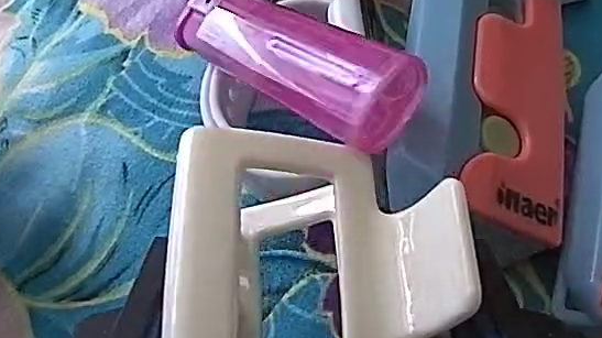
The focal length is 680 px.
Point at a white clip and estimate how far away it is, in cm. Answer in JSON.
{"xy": [405, 268], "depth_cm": 10.1}
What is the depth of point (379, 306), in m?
0.099
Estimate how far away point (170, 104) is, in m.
0.187
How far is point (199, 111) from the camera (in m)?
0.184
